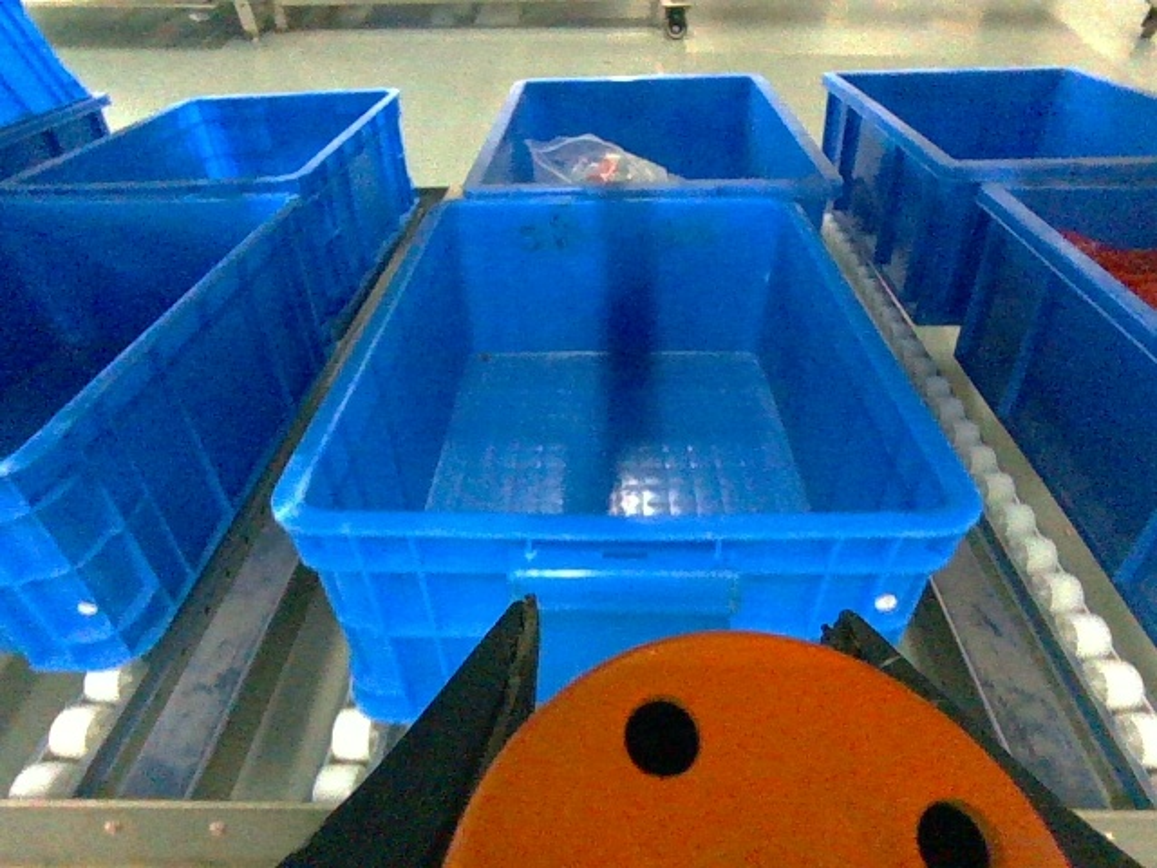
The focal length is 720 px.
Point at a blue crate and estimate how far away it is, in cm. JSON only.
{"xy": [653, 434], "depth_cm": 63.6}
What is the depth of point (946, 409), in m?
0.668
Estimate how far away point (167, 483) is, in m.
0.479
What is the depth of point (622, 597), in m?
0.324
